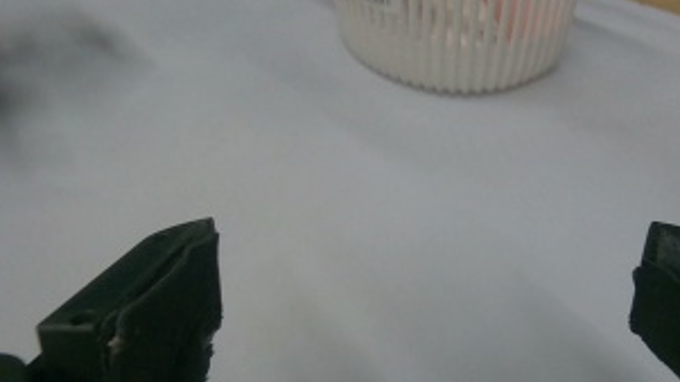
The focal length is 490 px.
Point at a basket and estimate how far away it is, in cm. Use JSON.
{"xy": [457, 10], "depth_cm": 23.6}
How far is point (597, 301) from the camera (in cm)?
18.0
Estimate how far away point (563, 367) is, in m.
0.163
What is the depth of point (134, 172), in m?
0.244
